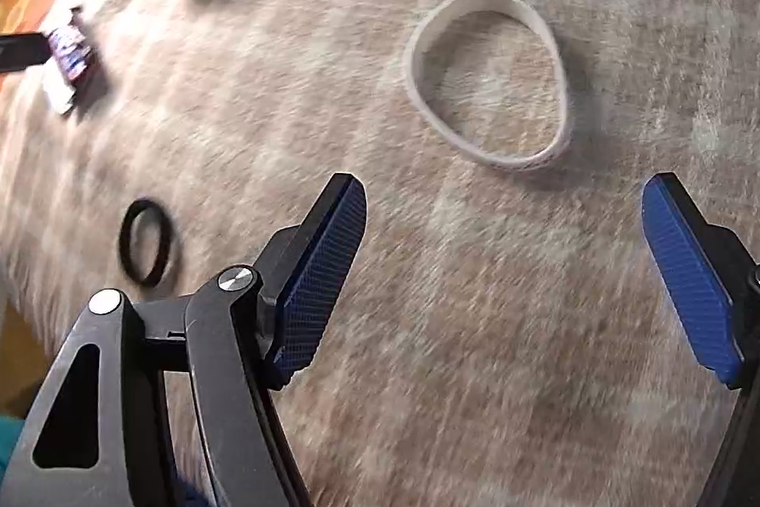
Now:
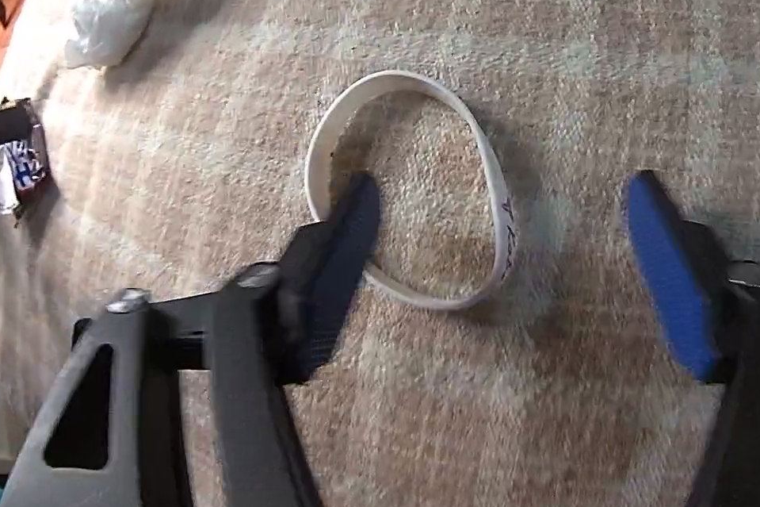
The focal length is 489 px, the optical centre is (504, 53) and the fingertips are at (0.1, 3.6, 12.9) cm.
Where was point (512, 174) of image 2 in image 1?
[571, 75]
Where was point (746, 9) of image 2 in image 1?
out of view
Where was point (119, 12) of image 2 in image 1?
out of view
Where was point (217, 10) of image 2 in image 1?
out of view
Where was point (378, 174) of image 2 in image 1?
[461, 70]
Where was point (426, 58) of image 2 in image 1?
out of view
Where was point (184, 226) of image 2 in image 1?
[272, 111]
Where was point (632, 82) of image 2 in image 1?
[664, 20]
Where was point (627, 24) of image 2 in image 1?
out of view
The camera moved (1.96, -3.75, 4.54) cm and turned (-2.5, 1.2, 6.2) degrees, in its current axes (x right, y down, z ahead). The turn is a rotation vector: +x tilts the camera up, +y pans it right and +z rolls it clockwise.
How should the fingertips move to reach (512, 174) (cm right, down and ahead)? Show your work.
Match in image 1: (571, 75)
Lens distortion: small
With the camera's turn undone = (571, 75) rotated by (2.5, -1.2, -6.2) degrees = (561, 47)
Parallax in y = 47 − 174 = -127 px
Pixels from centre = 47 − 53 = -6 px
Depth = (focal length × move down − pixels from centre × move ahead) / parallax = (489 × (-3.75) − (-6) × 4.54) / (-127) = (-1833.75 − (-27.24)) / (-127) = -1806.51 / (-127) = 14.2 cm
Right of the camera = (x − centre x) × depth / focal length = (512 − 504) × 14.2 / 489 = 0.2 cm
Down from the camera = (y − centre y) × depth / focal length = (174 − 53) × 14.2 / 489 = 3.5 cm
Offset = (right, down, depth) − fingertips = (0.2, 3.5, 14.2) − (0.1, 3.6, 12.9) = (0.1, -0.1, 1.3) cm
Between the fingers? maybe
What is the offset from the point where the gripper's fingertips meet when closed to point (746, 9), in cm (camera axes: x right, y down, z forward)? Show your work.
Match in image 1: out of view, so can't triangulate
Depth by eye ≈ 15.1 cm
Right of the camera ≈ 8.2 cm
Down from the camera ≈ -1.5 cm
Offset = (right, down, depth) − fingertips = (8.2, -1.5, 15.1) − (0.1, 3.6, 12.9) = (8.1, -5.1, 2.2) cm
Between the fingers? no
